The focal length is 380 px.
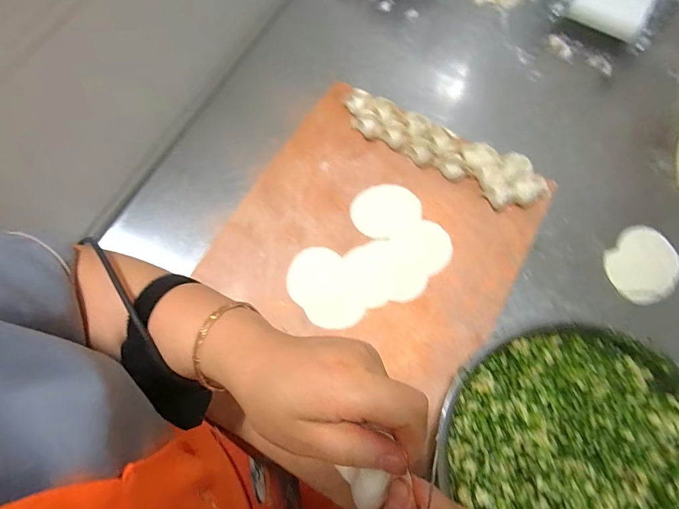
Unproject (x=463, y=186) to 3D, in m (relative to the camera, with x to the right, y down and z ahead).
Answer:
(0.171, -0.094, 0.520)

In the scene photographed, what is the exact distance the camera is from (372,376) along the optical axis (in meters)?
0.21

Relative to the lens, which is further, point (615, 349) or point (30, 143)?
point (30, 143)

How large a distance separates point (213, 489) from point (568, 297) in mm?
517

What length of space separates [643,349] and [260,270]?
0.42 metres

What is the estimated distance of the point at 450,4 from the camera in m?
0.65

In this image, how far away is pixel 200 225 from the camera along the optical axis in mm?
506

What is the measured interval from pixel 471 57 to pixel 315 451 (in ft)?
1.98

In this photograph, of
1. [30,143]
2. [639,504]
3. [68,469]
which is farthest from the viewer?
[30,143]

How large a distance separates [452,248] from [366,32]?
0.39 m

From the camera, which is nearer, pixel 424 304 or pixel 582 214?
pixel 424 304

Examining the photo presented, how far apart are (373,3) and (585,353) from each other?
619 millimetres

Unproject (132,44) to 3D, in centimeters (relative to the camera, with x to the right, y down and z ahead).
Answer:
(-24.5, -24.8, 44.4)

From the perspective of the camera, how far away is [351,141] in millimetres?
543

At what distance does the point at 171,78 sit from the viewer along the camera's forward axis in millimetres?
497

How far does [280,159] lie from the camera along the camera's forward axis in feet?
1.75

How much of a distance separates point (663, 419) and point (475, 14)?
628 millimetres

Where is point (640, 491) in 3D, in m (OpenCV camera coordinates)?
(0.302, 0.237, 0.378)

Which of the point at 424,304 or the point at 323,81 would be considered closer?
the point at 424,304

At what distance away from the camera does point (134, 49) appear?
0.45 m

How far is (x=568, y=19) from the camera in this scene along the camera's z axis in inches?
22.97

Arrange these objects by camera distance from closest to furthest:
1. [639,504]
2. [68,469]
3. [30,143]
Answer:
[68,469], [639,504], [30,143]

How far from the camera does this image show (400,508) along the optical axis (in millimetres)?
200
